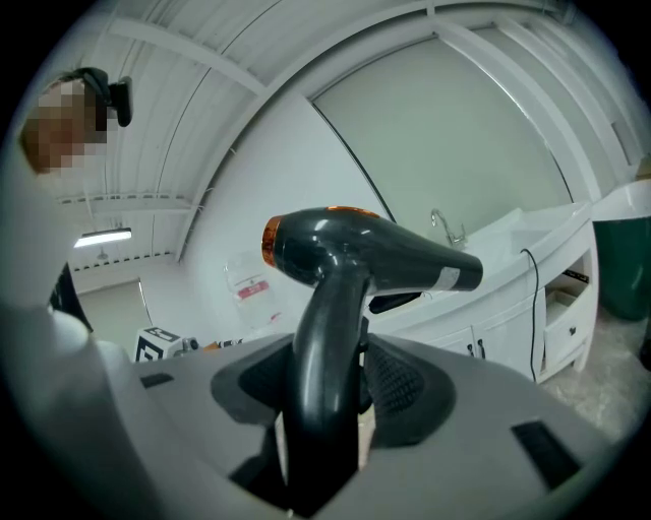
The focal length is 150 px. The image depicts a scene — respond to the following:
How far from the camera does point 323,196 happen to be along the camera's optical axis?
40.27 inches

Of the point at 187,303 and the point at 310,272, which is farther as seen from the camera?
the point at 187,303

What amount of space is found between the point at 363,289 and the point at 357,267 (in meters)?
0.017

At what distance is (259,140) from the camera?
4.157ft

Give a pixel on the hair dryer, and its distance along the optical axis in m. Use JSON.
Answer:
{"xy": [366, 255], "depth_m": 0.117}

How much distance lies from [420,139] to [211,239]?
263.3 cm

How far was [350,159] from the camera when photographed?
90.5 cm

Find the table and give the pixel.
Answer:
(529,267)

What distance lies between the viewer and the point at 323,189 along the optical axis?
40.01 inches

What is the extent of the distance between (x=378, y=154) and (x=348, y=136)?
0.301 m

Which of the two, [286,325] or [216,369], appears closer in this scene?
[216,369]

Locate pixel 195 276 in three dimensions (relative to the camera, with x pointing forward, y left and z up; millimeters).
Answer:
(2474, 2598, -371)

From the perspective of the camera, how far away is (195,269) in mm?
2426

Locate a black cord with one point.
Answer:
(536, 289)

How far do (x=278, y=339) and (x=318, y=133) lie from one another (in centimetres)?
133.5

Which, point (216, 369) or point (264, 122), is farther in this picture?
point (264, 122)

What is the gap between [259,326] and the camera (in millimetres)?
826

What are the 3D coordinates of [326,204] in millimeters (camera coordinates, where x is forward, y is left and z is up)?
(1024, 11, 368)

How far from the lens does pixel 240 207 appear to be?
4.874ft

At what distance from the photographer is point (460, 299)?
336mm
